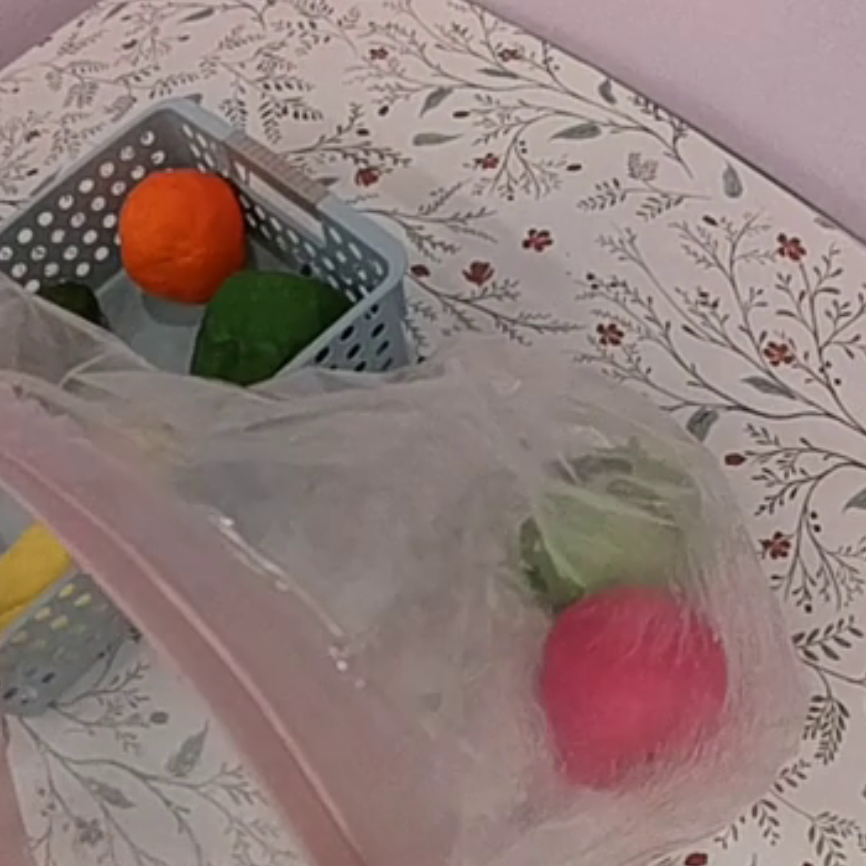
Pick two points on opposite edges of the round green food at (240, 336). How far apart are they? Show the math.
True size ≈ 6.9 cm
Endpoints: (197, 375), (309, 277)
Size in pixels = √((309 − 197)² + (375 − 277)²) = 149 px
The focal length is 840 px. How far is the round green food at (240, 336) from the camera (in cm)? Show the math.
Depth = focal length × true size ÷ size in pixels = 840 × 6.9 ÷ 149 = 38.9 cm
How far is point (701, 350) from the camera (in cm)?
41.3
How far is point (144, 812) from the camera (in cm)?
36.2
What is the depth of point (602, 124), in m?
0.483
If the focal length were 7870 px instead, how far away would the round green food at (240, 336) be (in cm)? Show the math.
Depth = focal length × true size ÷ size in pixels = 7870 × 6.9 ÷ 149 = 364.4 cm
